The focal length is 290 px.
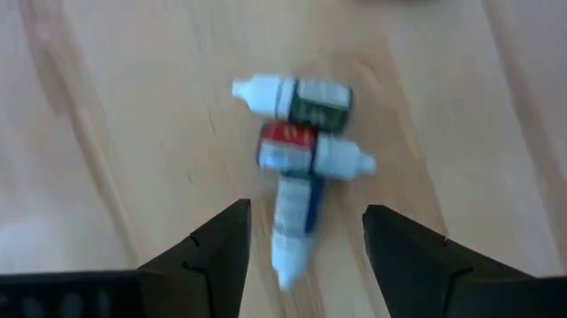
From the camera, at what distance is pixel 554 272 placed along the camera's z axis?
0.13m

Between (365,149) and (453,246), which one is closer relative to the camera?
(453,246)

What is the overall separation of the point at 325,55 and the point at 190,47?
0.06 meters

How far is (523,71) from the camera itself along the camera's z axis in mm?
129

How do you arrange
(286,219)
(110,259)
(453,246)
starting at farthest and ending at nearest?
1. (110,259)
2. (286,219)
3. (453,246)

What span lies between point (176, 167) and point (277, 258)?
0.202ft

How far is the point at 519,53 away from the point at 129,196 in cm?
18.8

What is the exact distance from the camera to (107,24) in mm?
134

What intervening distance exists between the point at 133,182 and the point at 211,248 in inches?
3.42

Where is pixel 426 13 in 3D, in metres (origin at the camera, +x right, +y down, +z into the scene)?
(0.063, -0.064, 0.129)

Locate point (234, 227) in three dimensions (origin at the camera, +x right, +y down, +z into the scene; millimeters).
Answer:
(-14, 19, 82)

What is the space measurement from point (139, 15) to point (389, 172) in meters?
0.13

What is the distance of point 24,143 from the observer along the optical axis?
0.450ft

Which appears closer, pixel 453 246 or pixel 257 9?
pixel 453 246

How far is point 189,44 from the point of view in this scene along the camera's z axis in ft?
0.44

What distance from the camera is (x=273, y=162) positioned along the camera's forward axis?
11.7 cm

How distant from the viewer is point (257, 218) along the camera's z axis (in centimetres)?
13.5

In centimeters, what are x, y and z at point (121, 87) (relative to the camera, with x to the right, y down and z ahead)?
(-7.5, -3.3, 13.5)

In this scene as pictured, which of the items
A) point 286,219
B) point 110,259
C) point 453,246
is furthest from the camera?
point 110,259

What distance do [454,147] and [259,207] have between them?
0.303 feet

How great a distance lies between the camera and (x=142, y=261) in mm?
138

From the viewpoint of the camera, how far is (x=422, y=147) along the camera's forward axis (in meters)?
0.13
